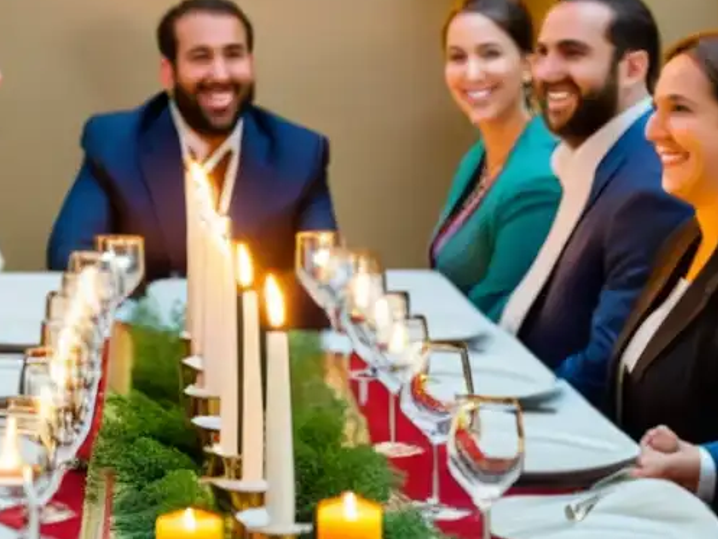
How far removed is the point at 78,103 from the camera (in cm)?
572

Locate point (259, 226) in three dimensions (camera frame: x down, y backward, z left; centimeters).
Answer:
(-10, -516, 24)

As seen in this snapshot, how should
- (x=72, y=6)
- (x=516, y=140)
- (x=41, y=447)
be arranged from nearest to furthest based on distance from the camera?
(x=41, y=447) → (x=516, y=140) → (x=72, y=6)

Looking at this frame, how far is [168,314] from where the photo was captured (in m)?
3.81

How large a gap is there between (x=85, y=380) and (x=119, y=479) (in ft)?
0.48

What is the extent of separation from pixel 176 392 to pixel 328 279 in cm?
59

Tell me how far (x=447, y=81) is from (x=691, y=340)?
2.20m

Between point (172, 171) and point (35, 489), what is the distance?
335cm

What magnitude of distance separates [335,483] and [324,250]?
1.24 meters

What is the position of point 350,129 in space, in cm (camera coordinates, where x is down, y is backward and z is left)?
(-38, -579, 2)

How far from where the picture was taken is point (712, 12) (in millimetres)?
5772

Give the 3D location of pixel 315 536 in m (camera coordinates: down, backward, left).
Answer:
(0.25, -2.04, 0.04)

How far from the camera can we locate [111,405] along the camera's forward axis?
109 inches

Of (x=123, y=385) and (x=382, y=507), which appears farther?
(x=123, y=385)

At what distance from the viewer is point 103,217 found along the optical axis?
5132 millimetres

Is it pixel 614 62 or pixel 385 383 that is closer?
pixel 385 383

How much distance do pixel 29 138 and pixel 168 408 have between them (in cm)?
306

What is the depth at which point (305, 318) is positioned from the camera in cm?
437

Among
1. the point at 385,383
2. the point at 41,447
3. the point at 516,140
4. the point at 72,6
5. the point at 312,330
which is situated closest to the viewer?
the point at 41,447

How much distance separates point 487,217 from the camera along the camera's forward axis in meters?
4.57

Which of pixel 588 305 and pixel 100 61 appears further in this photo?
pixel 100 61

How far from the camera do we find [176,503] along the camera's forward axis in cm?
226

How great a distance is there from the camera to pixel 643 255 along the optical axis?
3.90 meters
